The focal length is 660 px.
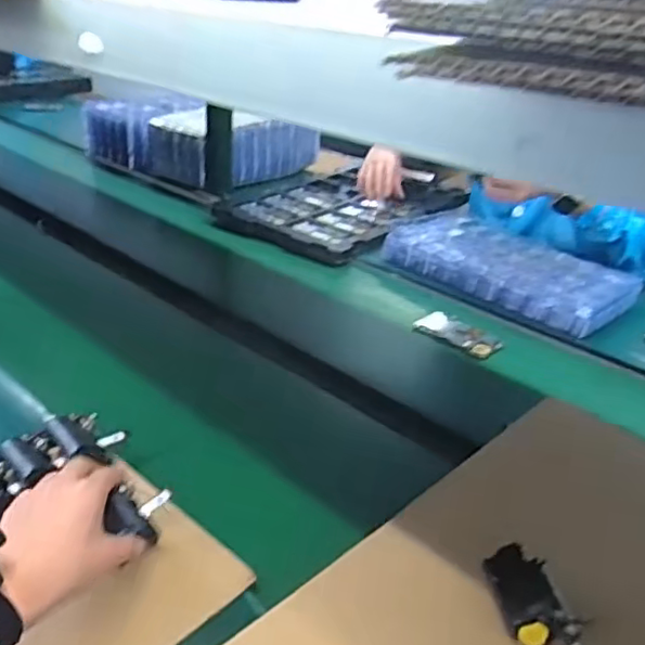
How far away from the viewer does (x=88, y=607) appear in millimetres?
536

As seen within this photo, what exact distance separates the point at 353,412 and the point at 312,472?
0.089 m

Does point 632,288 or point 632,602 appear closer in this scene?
point 632,602

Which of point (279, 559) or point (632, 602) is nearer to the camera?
point (632, 602)

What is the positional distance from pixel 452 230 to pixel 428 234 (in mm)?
66

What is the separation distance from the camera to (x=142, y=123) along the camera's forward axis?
5.052 ft

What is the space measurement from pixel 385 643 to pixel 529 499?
0.254 m

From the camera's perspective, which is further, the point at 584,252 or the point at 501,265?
the point at 584,252

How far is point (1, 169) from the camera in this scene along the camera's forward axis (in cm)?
244.8

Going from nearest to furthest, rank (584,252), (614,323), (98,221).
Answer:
(614,323), (584,252), (98,221)

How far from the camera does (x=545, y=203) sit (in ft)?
4.587

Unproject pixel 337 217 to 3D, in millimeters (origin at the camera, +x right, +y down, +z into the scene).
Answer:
(29, -216, 1378)

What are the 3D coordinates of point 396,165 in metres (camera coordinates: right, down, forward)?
(0.155, -0.334, 1.439)

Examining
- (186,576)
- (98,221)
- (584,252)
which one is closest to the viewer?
(186,576)

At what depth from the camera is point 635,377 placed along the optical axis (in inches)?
40.41

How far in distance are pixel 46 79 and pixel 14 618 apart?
7.663 feet

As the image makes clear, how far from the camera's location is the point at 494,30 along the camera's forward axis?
17.6cm

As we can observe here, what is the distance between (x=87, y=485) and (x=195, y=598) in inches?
5.77

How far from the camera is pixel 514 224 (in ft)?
4.712

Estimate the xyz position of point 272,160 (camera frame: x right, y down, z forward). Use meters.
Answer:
(-0.121, -0.382, 1.577)

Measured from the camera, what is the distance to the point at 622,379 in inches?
40.53

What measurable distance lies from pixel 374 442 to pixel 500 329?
1.392 ft

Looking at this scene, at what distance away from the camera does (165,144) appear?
1451 mm
